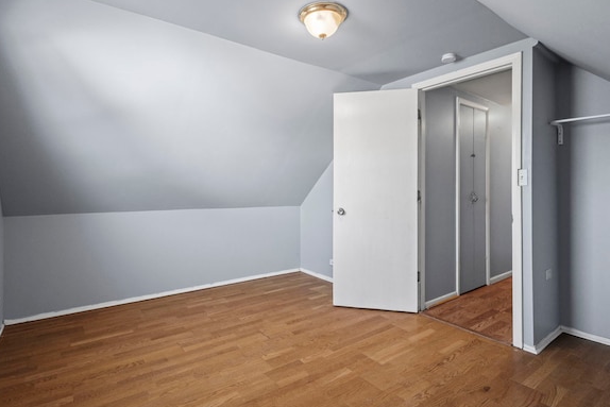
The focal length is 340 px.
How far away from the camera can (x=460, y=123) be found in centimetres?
372

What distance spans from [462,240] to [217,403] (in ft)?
9.80

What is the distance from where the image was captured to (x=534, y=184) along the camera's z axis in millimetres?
2430

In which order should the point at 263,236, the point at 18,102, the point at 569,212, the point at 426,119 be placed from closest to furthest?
1. the point at 18,102
2. the point at 569,212
3. the point at 426,119
4. the point at 263,236

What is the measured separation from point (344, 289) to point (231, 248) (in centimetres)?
156

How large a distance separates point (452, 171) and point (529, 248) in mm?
1352

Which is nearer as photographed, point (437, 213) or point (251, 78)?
point (251, 78)

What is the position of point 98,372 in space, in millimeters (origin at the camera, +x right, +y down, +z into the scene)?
(-1329, 1084, 2132)

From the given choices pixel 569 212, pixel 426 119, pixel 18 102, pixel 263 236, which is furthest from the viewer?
pixel 263 236

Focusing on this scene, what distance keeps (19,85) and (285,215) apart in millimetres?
3071

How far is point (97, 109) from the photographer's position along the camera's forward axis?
2.47 metres

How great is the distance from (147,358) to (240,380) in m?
0.75

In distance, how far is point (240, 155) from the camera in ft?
11.5

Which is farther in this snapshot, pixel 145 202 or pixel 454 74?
pixel 145 202

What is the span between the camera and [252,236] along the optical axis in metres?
4.30

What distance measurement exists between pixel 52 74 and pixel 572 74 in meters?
3.78

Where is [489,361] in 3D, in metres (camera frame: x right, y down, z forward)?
(1.23, 1.06, 2.31)

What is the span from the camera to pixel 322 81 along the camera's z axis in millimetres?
3183

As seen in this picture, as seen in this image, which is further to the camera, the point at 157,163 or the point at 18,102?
the point at 157,163

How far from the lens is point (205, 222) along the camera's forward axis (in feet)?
12.9

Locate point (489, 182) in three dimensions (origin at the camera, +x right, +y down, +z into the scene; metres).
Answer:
(2.22, -0.26, 4.12)

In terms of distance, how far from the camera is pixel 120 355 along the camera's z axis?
2.35 m

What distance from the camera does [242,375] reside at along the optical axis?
212 cm
